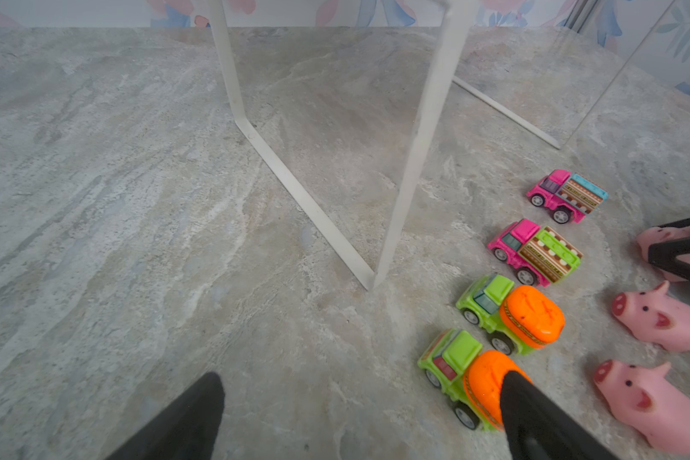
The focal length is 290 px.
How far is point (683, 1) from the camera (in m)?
0.51
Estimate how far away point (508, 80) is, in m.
0.42
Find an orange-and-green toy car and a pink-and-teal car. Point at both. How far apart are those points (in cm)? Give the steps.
Orange-and-green toy car: at (523, 319), depth: about 15.6 cm
Pink-and-teal car: at (562, 191), depth: about 24.3 cm
Offset across the image: about 11.1 cm
Depth offset = 24.3 - 15.6 = 8.7 cm
Distance = sqrt(offset across the image^2 + depth offset^2) = sqrt(11.1^2 + 8.7^2) = 14.1 cm
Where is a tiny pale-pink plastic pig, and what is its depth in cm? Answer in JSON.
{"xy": [648, 403], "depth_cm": 15.1}
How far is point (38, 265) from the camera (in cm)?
17.2
